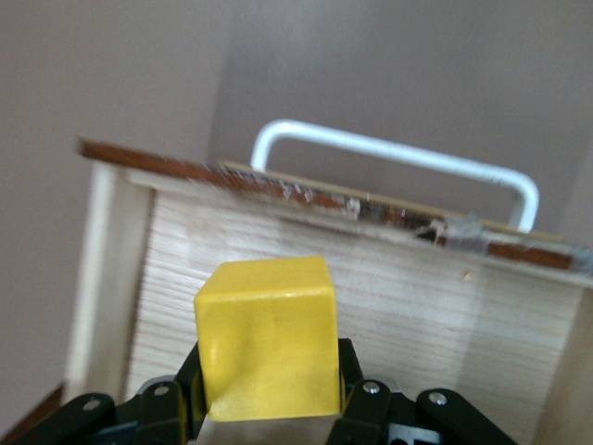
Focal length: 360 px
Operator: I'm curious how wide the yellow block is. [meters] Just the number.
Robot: 0.050
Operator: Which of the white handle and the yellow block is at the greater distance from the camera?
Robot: white handle
